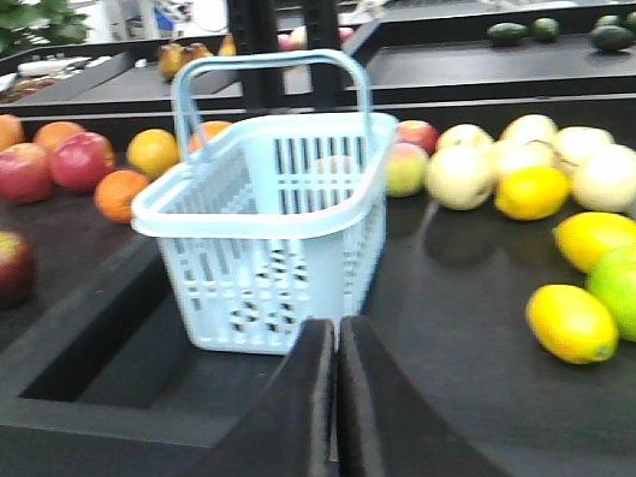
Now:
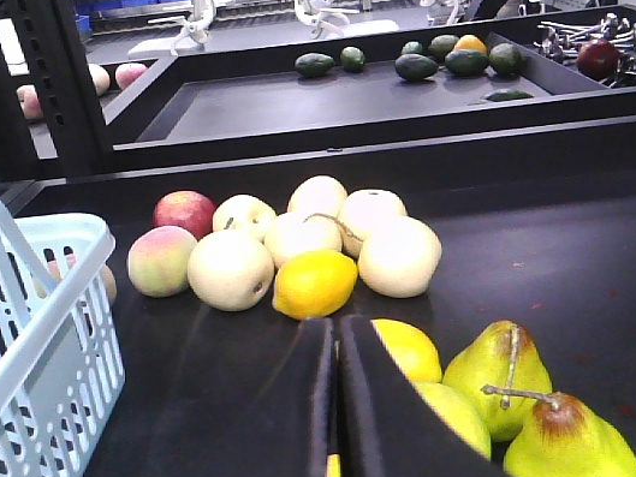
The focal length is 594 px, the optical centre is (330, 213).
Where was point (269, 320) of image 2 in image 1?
[489, 218]
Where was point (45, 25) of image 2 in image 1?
out of view
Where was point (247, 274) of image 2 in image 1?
[474, 181]
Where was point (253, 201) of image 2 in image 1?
[475, 129]
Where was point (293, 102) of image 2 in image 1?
[490, 64]
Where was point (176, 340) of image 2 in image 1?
[415, 224]
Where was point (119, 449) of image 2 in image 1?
[387, 280]
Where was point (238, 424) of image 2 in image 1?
on the gripper
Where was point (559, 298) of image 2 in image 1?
out of view
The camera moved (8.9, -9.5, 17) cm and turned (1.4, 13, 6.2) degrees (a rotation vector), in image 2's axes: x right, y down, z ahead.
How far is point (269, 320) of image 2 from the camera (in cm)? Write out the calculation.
Same point in image 1: (489, 218)
Lens distortion: small
Without the rotation = (489, 218) rotated by (-1.4, -13, -6.2) degrees = (351, 223)
Parallax in y = 223 - 320 = -97 px
Pixels from centre = 223 - 213 = 10 px
Depth = (focal length * move down - pixels from centre * move ahead) / parallax = (594 * (-9.5) - 10 * 17) / (-97) = (-5643 - 170) / (-97) = -5813 / (-97) = 59.9 cm
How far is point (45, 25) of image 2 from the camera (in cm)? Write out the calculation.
Same point in image 1: out of view, so can't triangulate
Depth: about 76.3 cm
